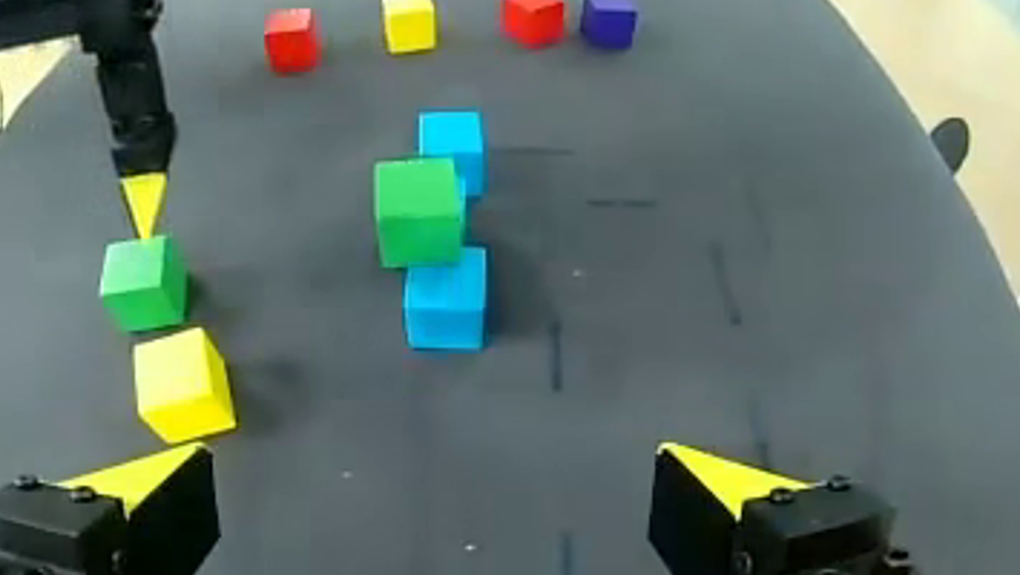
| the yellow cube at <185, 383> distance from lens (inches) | 7.8 |
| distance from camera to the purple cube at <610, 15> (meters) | 0.373 |
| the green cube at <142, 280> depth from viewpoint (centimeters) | 23.1 |
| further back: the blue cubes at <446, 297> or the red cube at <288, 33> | red cube |
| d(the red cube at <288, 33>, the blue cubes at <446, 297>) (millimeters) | 224 |
